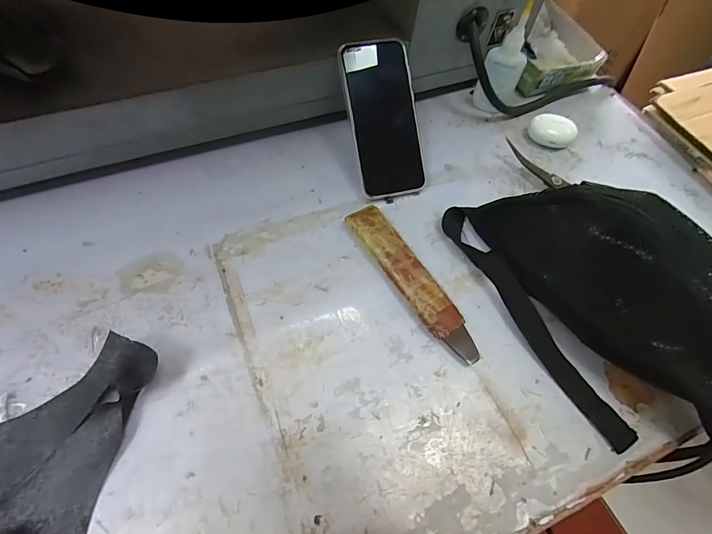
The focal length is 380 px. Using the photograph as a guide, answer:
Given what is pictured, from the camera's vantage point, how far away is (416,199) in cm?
43.2

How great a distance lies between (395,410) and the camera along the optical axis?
1.054 ft

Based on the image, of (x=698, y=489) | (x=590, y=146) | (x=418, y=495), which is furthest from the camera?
(x=698, y=489)

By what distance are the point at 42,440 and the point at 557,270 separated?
0.459m

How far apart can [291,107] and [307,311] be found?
0.786 ft

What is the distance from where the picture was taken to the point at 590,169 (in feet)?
1.562

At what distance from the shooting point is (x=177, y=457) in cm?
29.4

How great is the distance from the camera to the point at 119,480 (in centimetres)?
28.5

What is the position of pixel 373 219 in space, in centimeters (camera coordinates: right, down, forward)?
(1.8, -5.0, 39.6)

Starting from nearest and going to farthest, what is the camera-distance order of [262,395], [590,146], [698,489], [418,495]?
[418,495], [262,395], [590,146], [698,489]

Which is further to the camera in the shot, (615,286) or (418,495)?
(615,286)

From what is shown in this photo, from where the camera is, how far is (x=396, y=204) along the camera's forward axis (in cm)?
42.8

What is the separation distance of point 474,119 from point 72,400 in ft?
1.759

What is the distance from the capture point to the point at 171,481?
286 mm

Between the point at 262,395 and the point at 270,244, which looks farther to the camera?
the point at 270,244

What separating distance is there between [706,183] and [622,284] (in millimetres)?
273

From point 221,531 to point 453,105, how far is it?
1.750 feet

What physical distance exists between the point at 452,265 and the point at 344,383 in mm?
166

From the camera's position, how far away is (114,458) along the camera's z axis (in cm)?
29.0

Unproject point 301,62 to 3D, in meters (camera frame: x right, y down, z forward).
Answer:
(-0.058, -0.216, 0.396)

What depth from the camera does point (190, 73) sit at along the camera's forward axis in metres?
0.375

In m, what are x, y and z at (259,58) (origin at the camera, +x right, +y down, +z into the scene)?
(-0.101, -0.220, 0.395)

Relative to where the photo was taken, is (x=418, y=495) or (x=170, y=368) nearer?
(x=418, y=495)
